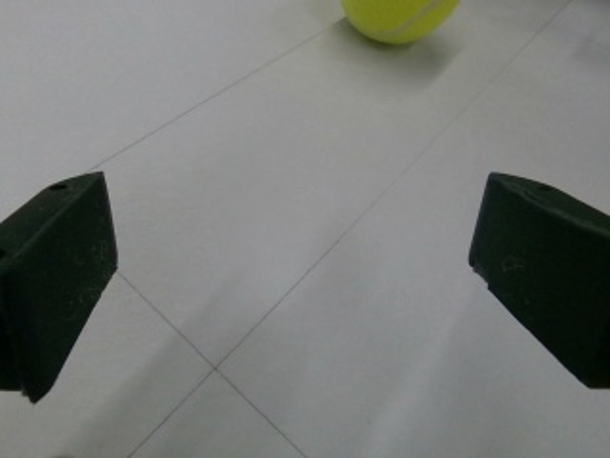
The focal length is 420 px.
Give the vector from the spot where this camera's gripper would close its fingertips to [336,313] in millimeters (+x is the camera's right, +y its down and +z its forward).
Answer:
(15, 32, 30)

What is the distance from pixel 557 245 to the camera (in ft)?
0.250

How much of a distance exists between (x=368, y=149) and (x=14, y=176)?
0.146 meters

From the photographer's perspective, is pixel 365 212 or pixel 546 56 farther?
pixel 546 56

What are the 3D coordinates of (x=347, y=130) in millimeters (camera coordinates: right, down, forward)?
(19, -45, 194)

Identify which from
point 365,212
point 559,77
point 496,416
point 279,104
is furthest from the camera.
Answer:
point 559,77

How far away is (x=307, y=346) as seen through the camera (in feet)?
0.425

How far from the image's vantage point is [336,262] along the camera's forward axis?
0.150m

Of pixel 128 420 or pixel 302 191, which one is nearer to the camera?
pixel 128 420

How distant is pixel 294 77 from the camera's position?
212mm

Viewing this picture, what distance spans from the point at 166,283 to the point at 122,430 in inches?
1.78

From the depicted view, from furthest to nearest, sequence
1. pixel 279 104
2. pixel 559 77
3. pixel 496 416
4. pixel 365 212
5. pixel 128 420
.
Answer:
pixel 559 77 → pixel 279 104 → pixel 365 212 → pixel 496 416 → pixel 128 420

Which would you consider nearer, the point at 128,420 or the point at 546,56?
the point at 128,420

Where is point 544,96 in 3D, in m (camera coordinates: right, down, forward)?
(0.129, -0.072, 0.236)

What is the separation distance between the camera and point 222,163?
16.9 centimetres

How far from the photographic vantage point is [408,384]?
129mm

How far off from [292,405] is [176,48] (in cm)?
18.4

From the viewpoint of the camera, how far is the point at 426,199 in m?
0.175

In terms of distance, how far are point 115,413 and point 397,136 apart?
16.0 cm

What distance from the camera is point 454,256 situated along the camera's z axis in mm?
161

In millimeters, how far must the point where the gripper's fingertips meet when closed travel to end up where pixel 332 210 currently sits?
58

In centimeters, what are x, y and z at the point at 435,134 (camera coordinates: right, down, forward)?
(6.1, -4.5, 20.2)

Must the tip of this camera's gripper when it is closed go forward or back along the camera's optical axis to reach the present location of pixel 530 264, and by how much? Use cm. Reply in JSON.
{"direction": "back", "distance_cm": 2.6}

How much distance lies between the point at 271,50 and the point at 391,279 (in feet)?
0.471

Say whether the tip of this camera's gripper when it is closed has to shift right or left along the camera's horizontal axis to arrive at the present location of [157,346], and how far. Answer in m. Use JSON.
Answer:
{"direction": "left", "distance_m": 0.039}

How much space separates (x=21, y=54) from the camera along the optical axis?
19.3 cm

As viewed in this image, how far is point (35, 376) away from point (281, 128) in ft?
0.476
